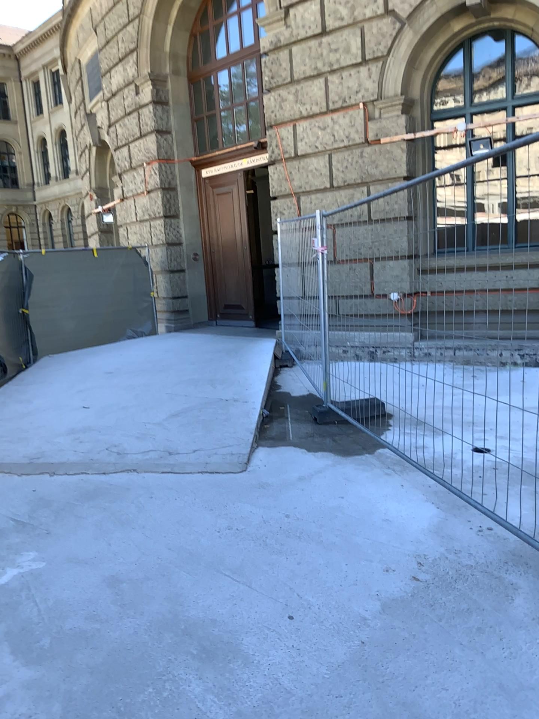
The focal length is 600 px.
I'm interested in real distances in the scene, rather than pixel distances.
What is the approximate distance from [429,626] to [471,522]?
1.09m

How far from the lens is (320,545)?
10.3 feet

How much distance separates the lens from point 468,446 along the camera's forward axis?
4445 mm

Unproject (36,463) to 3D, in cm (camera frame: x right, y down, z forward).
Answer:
(-185, 84, 475)

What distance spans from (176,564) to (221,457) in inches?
66.1

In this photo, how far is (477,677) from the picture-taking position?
2.09 m

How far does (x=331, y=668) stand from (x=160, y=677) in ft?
2.02

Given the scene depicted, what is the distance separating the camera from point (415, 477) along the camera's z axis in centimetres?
416

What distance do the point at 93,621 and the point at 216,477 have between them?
1.83 metres

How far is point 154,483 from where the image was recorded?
4.23 metres

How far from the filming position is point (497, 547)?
9.91ft

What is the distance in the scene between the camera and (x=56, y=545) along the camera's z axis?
3295mm

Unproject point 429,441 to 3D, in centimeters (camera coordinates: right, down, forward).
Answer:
(127, 67, 478)

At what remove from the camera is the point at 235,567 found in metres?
2.94

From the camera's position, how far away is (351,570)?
112 inches

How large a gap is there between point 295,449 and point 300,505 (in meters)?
1.17

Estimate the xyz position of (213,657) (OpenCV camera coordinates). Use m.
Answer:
(-0.22, 1.13, 2.25)
